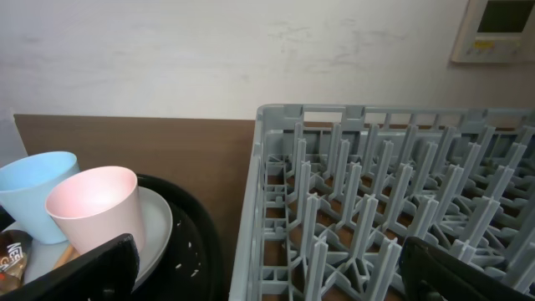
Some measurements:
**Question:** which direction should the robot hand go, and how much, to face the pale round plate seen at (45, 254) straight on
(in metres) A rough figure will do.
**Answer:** Left by 0.23 m and down by 0.15 m.

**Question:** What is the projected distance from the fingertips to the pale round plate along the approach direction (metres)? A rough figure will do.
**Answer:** About 0.14 m.

